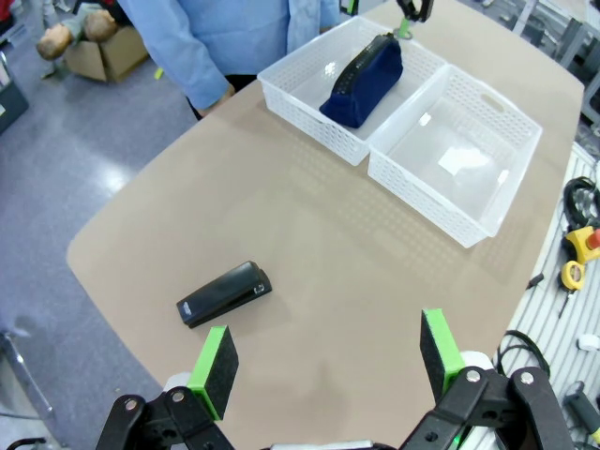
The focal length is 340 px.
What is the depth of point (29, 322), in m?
1.303
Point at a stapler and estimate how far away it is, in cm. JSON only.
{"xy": [225, 293], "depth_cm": 39.0}
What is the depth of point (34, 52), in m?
2.263
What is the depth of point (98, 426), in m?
1.140
